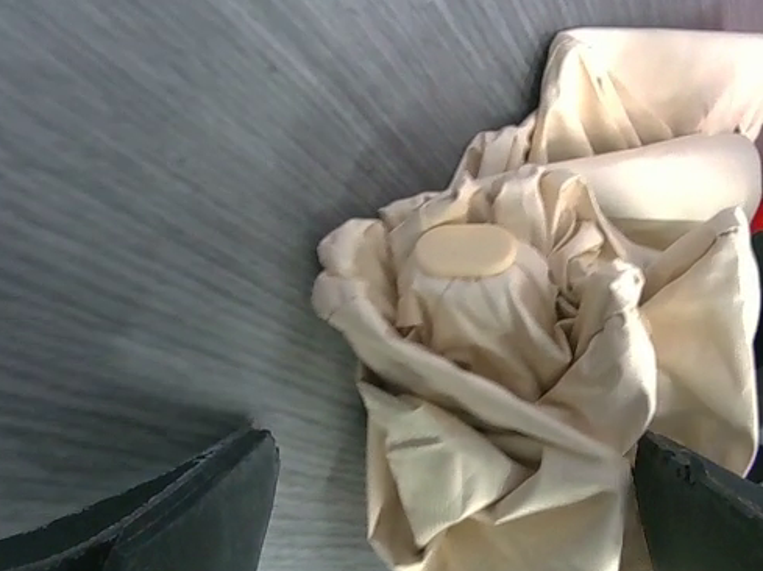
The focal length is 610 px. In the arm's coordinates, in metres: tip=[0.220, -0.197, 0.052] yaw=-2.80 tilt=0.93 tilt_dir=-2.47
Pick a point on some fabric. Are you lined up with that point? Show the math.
Fabric: at (514, 386)
Spot straight below the gripper: (339, 387)
Error right in the image ~ 0.012 m
Error up in the image ~ 0.015 m
Image right, in the arm's axes = (cos(yaw), sin(yaw)) = (cos(-2.80), sin(-2.80)) = (-0.942, -0.335)
Image up, in the arm's axes = (-sin(yaw), cos(yaw)) = (0.335, -0.942)
Move = error right * image right + error up * image up = 0.012 * (-0.942, -0.335) + 0.015 * (0.335, -0.942) = (-0.006, -0.018) m
Target = tip + move = (0.220, -0.197) + (-0.006, -0.018) = (0.214, -0.215) m
Length of the move = sqrt((-0.006)**2 + (-0.018)**2) = 0.019 m
Lined up (within 0.02 m)? 0.019 < 0.02, so yes
